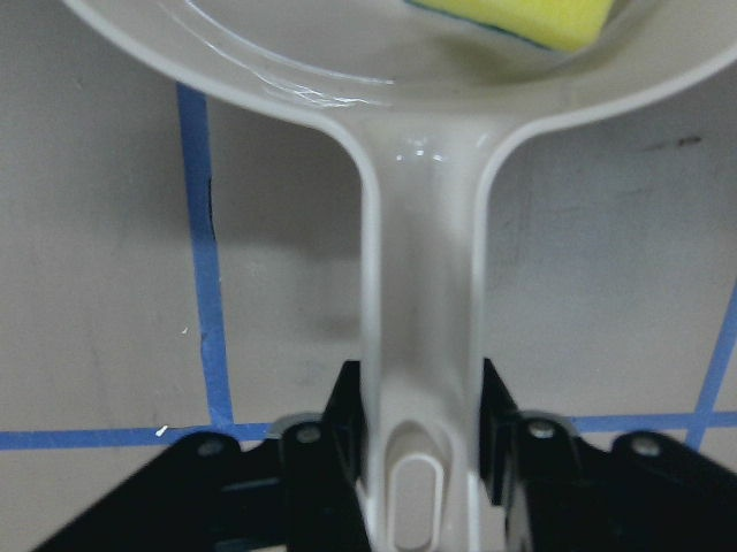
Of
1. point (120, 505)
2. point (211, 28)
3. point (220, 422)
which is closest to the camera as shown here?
point (120, 505)

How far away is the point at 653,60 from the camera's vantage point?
0.475ft

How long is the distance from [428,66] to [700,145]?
12.7 cm

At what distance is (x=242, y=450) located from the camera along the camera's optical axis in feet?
0.339

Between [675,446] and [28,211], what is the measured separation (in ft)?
0.731

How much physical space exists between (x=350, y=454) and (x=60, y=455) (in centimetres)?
18.3

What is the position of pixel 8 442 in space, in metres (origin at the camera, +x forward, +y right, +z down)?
(0.232, -0.160, 0.074)

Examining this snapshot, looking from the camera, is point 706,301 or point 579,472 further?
point 706,301

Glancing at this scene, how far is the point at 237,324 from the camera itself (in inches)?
8.85

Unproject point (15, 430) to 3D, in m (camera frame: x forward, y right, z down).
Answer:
(0.231, -0.156, 0.068)

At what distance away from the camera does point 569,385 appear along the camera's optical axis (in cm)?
24.7

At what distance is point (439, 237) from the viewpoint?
0.144 metres

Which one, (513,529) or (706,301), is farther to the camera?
(706,301)

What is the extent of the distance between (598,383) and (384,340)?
0.482 ft

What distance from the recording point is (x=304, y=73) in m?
0.174

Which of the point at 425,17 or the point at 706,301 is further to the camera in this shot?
the point at 706,301

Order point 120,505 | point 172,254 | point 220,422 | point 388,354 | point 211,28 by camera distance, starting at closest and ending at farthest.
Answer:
point 120,505
point 388,354
point 211,28
point 172,254
point 220,422

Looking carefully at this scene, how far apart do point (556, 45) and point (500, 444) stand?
120 mm

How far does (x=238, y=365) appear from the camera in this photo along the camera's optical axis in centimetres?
23.1

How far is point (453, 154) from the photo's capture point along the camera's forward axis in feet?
0.462

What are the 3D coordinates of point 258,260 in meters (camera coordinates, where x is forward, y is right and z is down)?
(0.217, -0.047, -0.006)

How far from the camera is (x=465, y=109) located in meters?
0.149

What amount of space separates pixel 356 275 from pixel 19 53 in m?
0.146
